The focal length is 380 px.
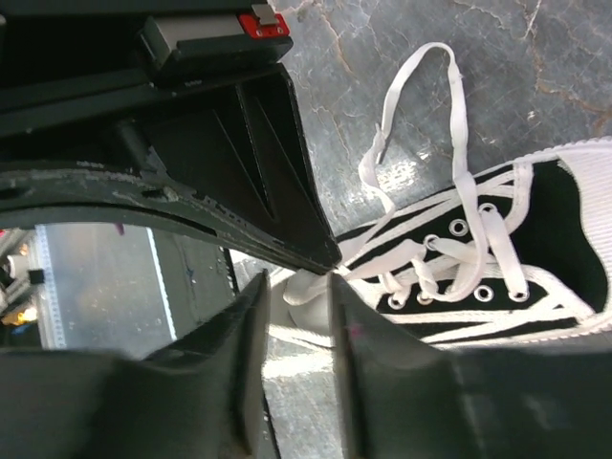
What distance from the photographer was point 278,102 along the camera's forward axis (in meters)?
0.137

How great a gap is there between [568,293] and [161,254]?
40.8cm

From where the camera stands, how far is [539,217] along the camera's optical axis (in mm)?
178

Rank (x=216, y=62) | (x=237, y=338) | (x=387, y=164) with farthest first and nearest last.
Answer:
(x=387, y=164)
(x=216, y=62)
(x=237, y=338)

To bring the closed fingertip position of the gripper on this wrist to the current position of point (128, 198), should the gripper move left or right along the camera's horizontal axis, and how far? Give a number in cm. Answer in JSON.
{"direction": "left", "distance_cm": 4.7}

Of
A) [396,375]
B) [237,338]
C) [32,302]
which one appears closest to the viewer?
[396,375]

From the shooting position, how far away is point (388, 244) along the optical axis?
195 mm

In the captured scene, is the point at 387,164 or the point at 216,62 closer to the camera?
the point at 216,62

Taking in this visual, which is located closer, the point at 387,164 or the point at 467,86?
the point at 467,86

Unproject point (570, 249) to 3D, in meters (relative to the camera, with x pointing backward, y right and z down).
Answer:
(-0.174, 0.125, 0.009)

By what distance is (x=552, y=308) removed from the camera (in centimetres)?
17.7

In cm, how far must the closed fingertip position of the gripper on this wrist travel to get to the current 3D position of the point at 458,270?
9.0

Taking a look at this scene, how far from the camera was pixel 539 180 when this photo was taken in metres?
0.178

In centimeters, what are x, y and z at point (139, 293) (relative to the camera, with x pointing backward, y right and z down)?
(-48.8, -21.6, 8.2)

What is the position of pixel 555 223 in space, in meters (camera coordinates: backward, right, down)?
(-0.176, 0.119, -0.003)

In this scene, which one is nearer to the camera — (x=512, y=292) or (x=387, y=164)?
(x=512, y=292)

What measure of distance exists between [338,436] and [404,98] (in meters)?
0.271

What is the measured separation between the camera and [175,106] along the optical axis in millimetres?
107

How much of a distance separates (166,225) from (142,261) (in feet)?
1.281

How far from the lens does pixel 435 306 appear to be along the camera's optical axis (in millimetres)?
196

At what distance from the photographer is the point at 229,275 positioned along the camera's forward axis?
1.248 feet

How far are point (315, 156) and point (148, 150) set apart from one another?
221 mm

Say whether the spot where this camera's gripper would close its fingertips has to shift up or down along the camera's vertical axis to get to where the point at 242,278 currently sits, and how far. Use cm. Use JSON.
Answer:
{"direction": "down", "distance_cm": 2.7}

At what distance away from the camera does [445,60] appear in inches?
9.53

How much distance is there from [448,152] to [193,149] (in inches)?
7.16

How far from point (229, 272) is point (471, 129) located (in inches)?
10.06

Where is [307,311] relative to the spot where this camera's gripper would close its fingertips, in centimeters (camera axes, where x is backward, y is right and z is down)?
(-12.2, 0.4, 3.8)
